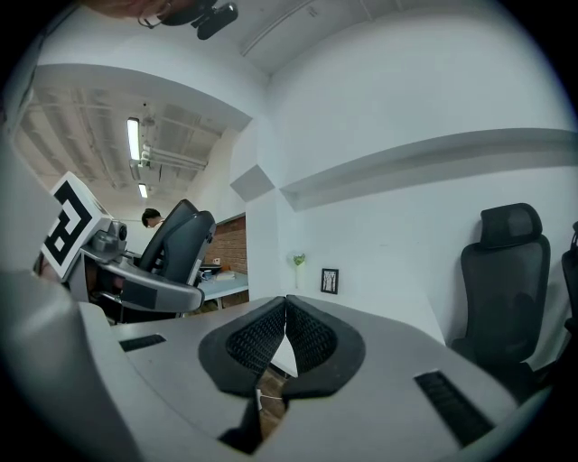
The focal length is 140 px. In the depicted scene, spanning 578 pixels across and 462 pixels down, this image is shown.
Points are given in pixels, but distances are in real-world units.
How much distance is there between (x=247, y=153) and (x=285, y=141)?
0.983 feet

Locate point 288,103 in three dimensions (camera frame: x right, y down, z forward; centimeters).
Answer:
(-0.8, -104.2, 90.1)

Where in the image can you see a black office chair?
[508,280]

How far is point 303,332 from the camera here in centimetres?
8.3

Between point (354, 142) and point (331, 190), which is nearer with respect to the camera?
point (354, 142)

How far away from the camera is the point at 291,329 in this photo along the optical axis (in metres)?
0.09

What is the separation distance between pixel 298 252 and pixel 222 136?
240.7 cm

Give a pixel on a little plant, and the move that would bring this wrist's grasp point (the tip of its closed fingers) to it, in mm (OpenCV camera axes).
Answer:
(297, 262), offset (59, 167, 760)

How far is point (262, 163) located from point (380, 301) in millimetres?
1090

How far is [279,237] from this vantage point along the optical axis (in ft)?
2.88

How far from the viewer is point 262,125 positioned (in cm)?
88.9

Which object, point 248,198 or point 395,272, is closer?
point 395,272

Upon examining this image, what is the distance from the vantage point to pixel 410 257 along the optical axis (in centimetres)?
53.7

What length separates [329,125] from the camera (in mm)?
672

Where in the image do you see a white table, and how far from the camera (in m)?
(396, 315), 0.538 m

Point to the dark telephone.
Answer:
(181,239)

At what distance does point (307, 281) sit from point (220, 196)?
154.8cm

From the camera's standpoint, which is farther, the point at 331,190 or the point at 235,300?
the point at 235,300

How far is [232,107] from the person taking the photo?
79.3cm

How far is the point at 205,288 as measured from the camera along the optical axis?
0.96 metres

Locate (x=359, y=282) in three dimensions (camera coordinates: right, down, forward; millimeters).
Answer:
(399, 310, 694)
